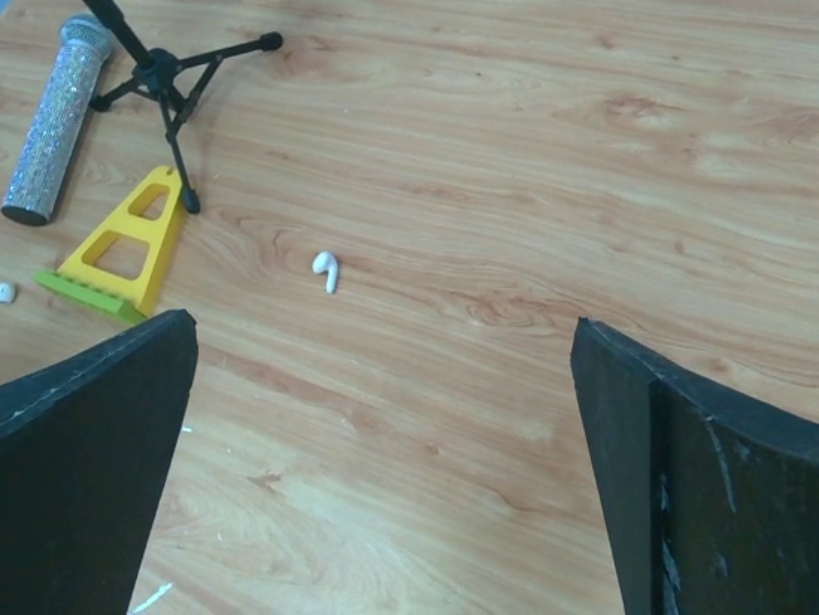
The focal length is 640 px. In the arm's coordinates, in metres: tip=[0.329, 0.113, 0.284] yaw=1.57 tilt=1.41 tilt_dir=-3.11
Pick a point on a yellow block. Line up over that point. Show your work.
Yellow block: at (126, 226)
Spot straight below the gripper: (499, 511)
Offset right in the image ~ -0.291 m
Offset up in the image ~ 0.231 m
Image right, in the arm's axes = (cos(yaw), sin(yaw)) = (cos(1.57), sin(1.57)) = (0.001, 1.000)
Image up, in the arm's axes = (-sin(yaw), cos(yaw)) = (-1.000, 0.001)
Move = offset right * image right + offset up * image up = -0.291 * (0.001, 1.000) + 0.231 * (-1.000, 0.001) = (-0.231, -0.291) m
Goal = tip + move = (0.329, 0.113) + (-0.231, -0.291) = (0.098, -0.178) m
Distance to move = sqrt((-0.231)**2 + (-0.291)**2) = 0.372 m
Lined up before the move (within 0.02 m)? 0.372 >= 0.02, so no
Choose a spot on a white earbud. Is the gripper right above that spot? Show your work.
White earbud: at (322, 264)
Spot straight below the gripper: (499, 511)
Offset right in the image ~ -0.116 m
Offset up in the image ~ 0.175 m
Image right, in the arm's axes = (cos(yaw), sin(yaw)) = (cos(1.57), sin(1.57)) = (0.001, 1.000)
Image up, in the arm's axes = (-sin(yaw), cos(yaw)) = (-1.000, 0.001)
Move = offset right * image right + offset up * image up = -0.116 * (0.001, 1.000) + 0.175 * (-1.000, 0.001) = (-0.175, -0.116) m
Goal = tip + move = (0.329, 0.113) + (-0.175, -0.116) = (0.154, -0.003) m
Distance to move = sqrt((-0.175)**2 + (-0.116)**2) = 0.210 m
Lined up (within 0.02 m)? 0.210 >= 0.02, so no
